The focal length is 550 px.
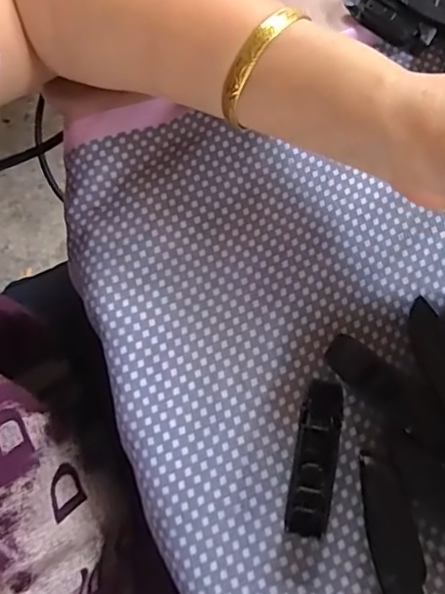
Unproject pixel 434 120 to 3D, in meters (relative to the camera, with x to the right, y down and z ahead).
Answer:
(0.068, -0.056, 0.161)

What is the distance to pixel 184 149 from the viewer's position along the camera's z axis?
0.871 feet

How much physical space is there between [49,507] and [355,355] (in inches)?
6.29

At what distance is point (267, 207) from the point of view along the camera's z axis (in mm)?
262

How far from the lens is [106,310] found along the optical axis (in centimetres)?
26.7

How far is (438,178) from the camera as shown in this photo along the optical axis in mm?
172

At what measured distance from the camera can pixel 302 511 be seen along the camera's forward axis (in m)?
0.236

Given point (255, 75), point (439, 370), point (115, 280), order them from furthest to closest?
point (115, 280) → point (439, 370) → point (255, 75)

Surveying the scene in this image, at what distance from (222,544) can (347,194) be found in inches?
6.05

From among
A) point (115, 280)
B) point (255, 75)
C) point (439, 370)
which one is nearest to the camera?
point (255, 75)

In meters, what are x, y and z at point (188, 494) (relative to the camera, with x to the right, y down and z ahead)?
(-0.011, 0.075, 0.257)

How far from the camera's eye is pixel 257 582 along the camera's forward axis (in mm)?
251

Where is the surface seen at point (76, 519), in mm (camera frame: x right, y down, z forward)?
(-66, 98, 310)

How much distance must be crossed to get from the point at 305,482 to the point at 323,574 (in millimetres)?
37

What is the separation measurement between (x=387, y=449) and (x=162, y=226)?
138 mm

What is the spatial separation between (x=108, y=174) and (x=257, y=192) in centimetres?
7.4

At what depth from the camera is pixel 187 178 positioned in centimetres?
26.3

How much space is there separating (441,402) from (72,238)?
0.183 meters

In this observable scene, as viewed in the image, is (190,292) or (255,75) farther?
(190,292)

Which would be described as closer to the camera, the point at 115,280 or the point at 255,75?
the point at 255,75

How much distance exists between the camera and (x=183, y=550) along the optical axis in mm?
257

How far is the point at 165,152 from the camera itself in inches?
10.57
